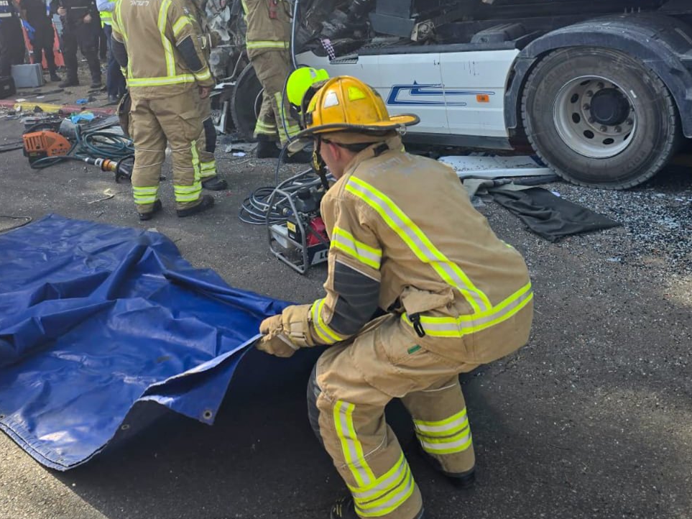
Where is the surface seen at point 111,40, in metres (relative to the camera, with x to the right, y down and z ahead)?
(-3.44, -3.21, 10.68)

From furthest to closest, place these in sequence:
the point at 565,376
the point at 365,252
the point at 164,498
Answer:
the point at 565,376 > the point at 164,498 > the point at 365,252

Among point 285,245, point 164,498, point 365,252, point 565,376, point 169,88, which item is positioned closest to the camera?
point 365,252

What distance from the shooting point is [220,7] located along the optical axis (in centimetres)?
905

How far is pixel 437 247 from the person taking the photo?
239 centimetres

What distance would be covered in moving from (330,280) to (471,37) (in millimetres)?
4779

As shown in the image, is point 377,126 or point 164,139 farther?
point 164,139

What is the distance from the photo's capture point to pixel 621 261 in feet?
15.7

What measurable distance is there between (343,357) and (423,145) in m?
5.33

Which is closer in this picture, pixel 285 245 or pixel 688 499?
pixel 688 499

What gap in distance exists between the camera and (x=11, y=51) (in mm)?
14517

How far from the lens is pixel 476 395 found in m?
3.50

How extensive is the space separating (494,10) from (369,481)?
5.47m

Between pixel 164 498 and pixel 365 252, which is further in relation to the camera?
pixel 164 498

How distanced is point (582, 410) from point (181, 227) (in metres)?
3.81

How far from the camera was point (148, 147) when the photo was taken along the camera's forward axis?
6.27 metres

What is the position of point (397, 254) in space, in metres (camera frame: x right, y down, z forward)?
(0.17, -0.02, 2.43)

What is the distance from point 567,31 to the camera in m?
5.70

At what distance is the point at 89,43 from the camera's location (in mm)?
13386

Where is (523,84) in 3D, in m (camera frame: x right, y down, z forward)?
(1.48, -1.46, 6.14)

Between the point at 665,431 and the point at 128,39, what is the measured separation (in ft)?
16.2

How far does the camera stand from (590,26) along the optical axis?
5.63m

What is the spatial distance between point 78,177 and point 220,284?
160 inches
